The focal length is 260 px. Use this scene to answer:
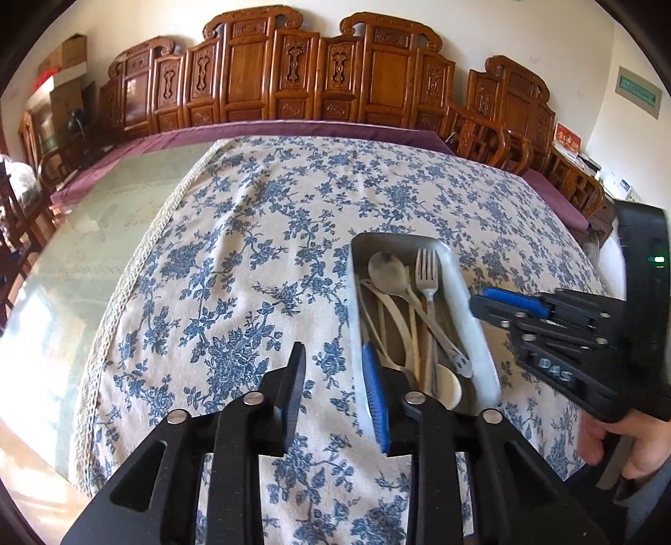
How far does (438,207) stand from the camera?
0.436 metres

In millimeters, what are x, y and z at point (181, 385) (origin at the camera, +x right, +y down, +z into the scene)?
(-149, 97, 206)

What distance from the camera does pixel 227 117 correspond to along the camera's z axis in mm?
1033

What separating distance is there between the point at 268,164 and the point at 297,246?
10.07 inches

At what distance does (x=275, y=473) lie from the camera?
16.9 centimetres

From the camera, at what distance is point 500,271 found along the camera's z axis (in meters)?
0.348

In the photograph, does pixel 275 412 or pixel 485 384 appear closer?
pixel 275 412

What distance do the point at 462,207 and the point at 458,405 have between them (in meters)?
0.384

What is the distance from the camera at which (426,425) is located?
0.221ft

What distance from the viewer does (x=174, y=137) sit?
925 mm

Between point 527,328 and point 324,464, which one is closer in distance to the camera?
point 527,328

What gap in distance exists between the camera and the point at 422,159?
1.915 ft

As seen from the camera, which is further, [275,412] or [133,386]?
[133,386]

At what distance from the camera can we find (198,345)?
234 millimetres

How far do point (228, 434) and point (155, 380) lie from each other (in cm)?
21.3

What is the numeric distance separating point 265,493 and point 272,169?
515mm

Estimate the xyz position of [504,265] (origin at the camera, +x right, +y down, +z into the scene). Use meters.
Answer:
(0.280, -0.033, 0.358)
